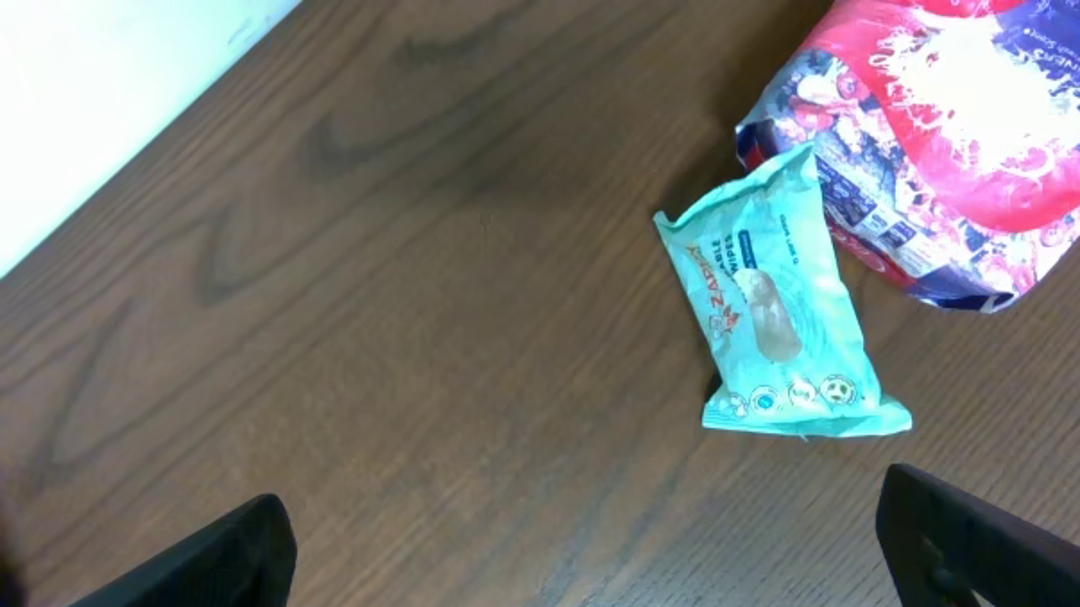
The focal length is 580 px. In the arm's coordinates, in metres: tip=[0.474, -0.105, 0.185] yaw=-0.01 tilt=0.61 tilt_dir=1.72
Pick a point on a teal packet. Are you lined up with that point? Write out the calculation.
Teal packet: at (749, 240)
Spot straight below the gripper: (612, 458)
Gap right in the picture ≈ 0.062 m
Gap up in the picture ≈ 0.095 m
Picture right, in the arm's axes = (cos(yaw), sin(yaw)) = (cos(-0.01), sin(-0.01)) = (1.000, -0.010)
Picture up, in the arm's axes = (-sin(yaw), cos(yaw)) = (0.010, 1.000)
Move = gap right × picture right + gap up × picture up = 0.062 × (1.000, -0.010) + 0.095 × (0.010, 1.000) = (0.063, 0.094) m
Target = tip + move = (0.474, -0.105) + (0.063, 0.094) = (0.537, -0.011) m
Length of the move = √(0.063² + 0.094²) = 0.113 m
Lined up (within 0.02 m)? 0.113 ≥ 0.02, so no
